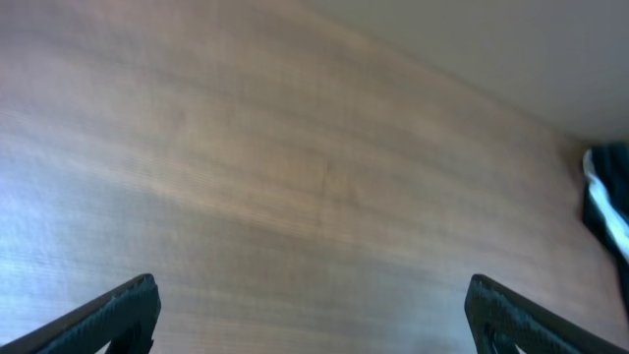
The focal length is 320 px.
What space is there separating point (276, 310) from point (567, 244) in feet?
1.594

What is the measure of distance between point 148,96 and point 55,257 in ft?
0.553

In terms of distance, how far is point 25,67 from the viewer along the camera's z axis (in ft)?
0.937

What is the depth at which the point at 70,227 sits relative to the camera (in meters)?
0.240

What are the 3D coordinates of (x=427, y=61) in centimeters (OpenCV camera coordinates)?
(20.2, -21.0, 57.2)

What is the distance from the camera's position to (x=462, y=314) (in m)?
0.351

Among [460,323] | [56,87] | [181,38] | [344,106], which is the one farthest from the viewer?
[344,106]

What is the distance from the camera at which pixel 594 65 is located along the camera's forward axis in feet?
1.758

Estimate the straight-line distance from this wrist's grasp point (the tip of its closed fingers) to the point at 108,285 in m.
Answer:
0.210

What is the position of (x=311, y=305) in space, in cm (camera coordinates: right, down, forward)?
(-0.4, 11.5, 28.7)

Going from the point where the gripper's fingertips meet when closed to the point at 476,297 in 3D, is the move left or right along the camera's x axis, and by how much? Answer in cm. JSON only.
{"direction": "right", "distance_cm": 4.7}

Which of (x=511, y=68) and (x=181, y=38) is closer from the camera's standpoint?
(x=181, y=38)

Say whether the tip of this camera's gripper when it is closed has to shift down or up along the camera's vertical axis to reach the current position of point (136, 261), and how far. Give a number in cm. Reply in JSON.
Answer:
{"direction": "down", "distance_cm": 3.1}

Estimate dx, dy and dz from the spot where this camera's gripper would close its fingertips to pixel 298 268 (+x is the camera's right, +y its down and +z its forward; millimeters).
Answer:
(-15, 52, 204)

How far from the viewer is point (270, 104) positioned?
38.2 centimetres

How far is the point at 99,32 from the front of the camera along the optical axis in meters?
0.333

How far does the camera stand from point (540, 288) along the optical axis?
42.1 cm

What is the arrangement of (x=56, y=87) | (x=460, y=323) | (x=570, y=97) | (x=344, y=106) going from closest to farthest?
1. (x=56, y=87)
2. (x=460, y=323)
3. (x=344, y=106)
4. (x=570, y=97)

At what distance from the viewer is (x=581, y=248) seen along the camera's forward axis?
0.506m

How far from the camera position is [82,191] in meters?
0.256

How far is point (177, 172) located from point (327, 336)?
20.2cm

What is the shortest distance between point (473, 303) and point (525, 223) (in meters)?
0.472

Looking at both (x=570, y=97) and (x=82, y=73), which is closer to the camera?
(x=82, y=73)

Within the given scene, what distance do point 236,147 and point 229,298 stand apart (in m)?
0.151

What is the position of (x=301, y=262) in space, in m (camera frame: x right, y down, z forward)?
(-0.013, 0.080, 0.304)

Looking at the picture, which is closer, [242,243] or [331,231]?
[242,243]

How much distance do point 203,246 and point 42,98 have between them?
7.62 inches
